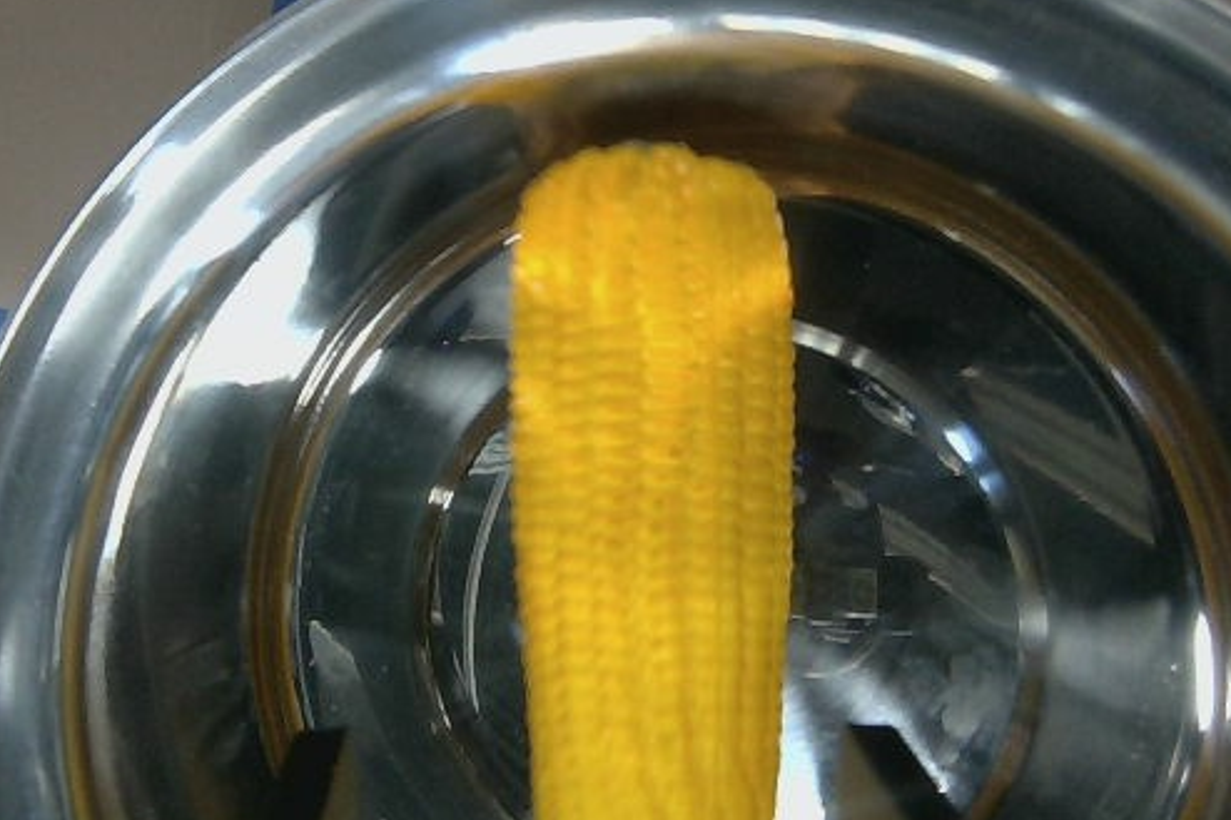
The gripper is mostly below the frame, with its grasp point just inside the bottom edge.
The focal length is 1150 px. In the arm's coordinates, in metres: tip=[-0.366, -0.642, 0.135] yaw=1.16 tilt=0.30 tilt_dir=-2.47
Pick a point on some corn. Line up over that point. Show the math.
Corn: at (651, 345)
Where the gripper would land: (591, 777)
Error right in the picture ≈ 0.009 m
Error up in the picture ≈ 0.060 m
Picture right, in the arm's axes = (cos(yaw), sin(yaw)) = (cos(1.16), sin(1.16)) = (0.399, 0.917)
Picture up, in the arm's axes = (-sin(yaw), cos(yaw)) = (-0.917, 0.399)
Move = error right × picture right + error up × picture up = 0.009 × (0.399, 0.917) + 0.060 × (-0.917, 0.399) = (-0.051, 0.032) m
Goal = tip + move = (-0.366, -0.642) + (-0.051, 0.032) = (-0.417, -0.610) m
Distance to move = √((-0.051)² + 0.032²) = 0.060 m
Lined up before the move (within 0.02 m)? 0.060 ≥ 0.02, so no
